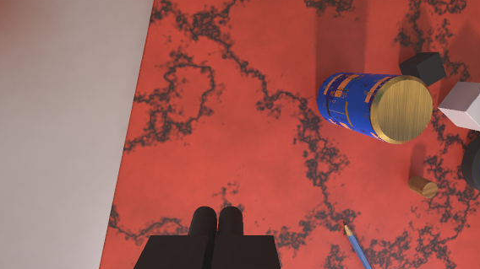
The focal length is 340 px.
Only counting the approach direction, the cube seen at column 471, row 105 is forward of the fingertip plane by twenty-six centimetres.
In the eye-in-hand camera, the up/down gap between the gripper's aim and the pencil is seventeen centimetres down.
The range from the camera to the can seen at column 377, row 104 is thirty-one centimetres.
